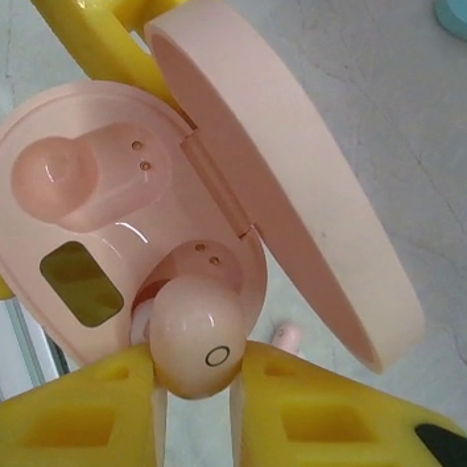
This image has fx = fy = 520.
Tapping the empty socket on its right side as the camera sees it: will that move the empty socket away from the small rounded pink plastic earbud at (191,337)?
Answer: Yes
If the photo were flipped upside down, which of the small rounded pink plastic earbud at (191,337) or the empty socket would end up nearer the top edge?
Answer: The small rounded pink plastic earbud
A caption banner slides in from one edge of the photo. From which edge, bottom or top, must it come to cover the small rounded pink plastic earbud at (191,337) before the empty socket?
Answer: Bottom
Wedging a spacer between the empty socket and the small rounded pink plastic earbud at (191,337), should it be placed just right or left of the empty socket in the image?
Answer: Right
